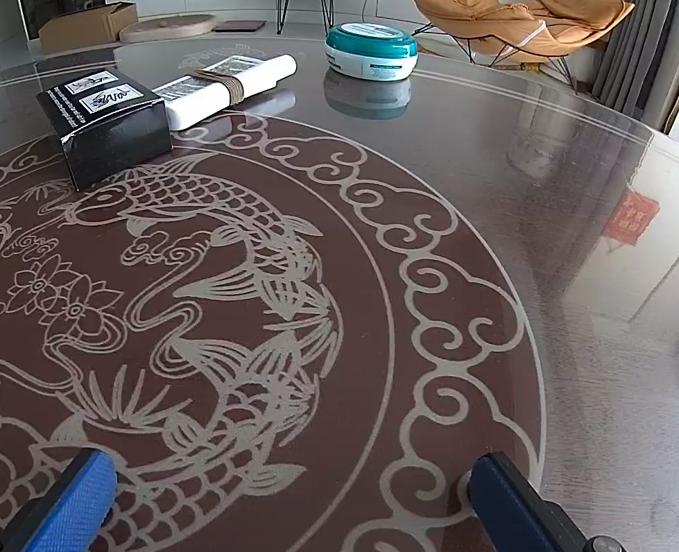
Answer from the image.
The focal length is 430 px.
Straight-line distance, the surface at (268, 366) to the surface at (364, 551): 6.5 cm.
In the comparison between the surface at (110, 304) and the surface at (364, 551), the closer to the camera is the surface at (364, 551).
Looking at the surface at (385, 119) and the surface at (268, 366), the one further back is the surface at (385, 119).
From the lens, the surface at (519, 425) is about 12.6 cm away.
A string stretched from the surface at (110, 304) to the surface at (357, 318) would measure 9.2 cm.
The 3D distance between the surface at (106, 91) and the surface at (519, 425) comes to 25.7 cm.
